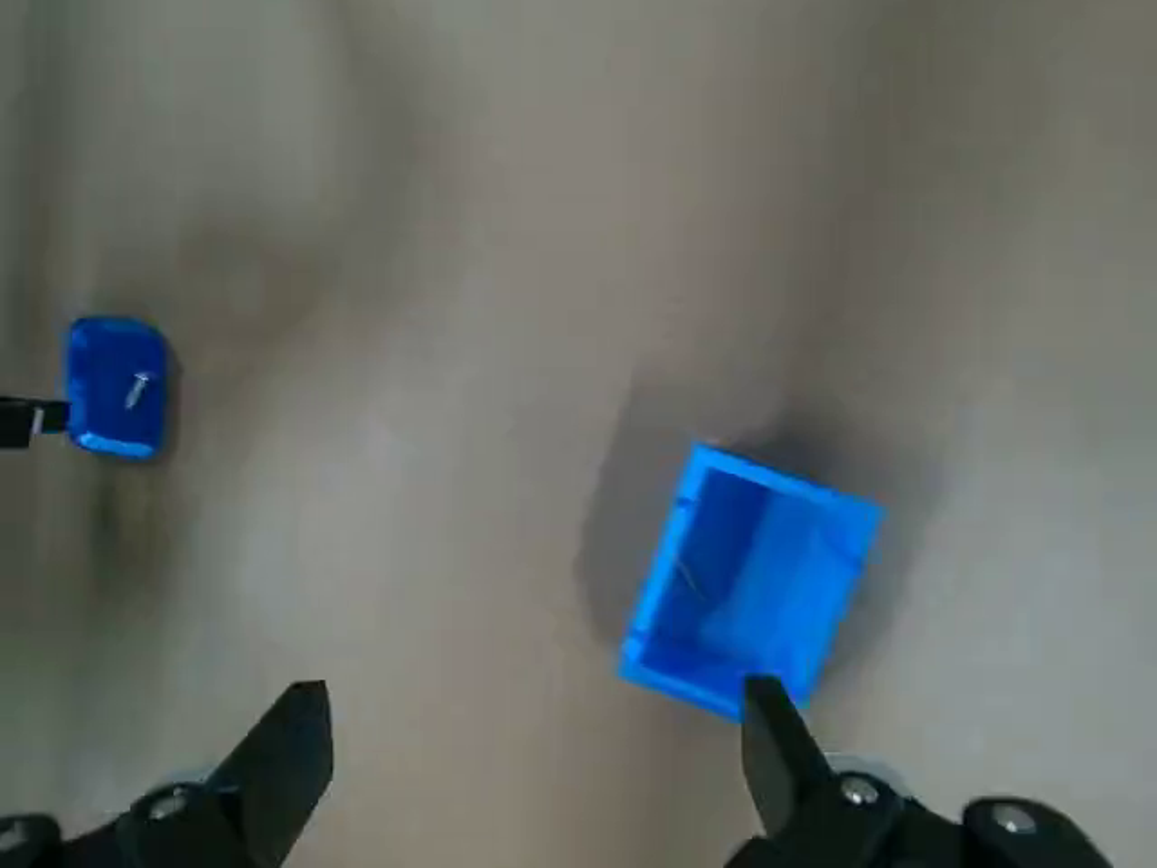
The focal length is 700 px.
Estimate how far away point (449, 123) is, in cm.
48.9
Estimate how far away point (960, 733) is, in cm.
47.6
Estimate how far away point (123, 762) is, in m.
0.617
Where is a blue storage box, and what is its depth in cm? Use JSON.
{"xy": [761, 552], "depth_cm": 48.5}
